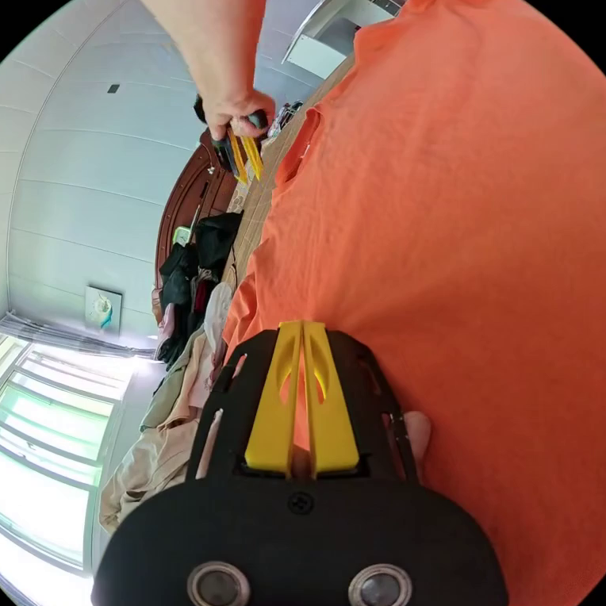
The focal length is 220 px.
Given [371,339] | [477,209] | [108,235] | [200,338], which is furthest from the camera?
[108,235]

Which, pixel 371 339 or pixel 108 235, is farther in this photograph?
pixel 108 235

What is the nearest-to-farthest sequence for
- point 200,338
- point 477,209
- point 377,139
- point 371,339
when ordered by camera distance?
1. point 477,209
2. point 371,339
3. point 377,139
4. point 200,338

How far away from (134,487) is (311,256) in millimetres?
641

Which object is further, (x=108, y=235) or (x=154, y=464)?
(x=108, y=235)

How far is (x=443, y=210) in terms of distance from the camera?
122 millimetres

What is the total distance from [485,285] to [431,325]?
0.037 m

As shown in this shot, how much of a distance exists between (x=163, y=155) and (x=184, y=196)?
1.960 ft

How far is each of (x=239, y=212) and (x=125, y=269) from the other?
1651 mm

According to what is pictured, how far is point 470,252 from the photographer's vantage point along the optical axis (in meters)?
0.100

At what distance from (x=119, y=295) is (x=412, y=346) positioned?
324.4cm

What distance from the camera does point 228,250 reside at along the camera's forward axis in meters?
1.568

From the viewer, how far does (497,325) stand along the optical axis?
0.079m

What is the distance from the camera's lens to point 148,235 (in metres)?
2.209

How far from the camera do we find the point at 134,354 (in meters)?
2.518

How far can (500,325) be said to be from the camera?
3.07 inches

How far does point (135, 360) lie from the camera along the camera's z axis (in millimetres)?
2487

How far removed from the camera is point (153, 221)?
2168 millimetres

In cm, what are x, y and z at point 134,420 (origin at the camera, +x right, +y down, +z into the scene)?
(-181.1, 119.9, 175.0)

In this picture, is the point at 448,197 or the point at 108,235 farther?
the point at 108,235

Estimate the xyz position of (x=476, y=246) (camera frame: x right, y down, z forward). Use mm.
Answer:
(93, -33, 98)

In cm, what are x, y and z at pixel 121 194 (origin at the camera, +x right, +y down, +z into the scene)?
(-203.4, -129.9, 189.2)

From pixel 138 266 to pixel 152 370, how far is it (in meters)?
1.339
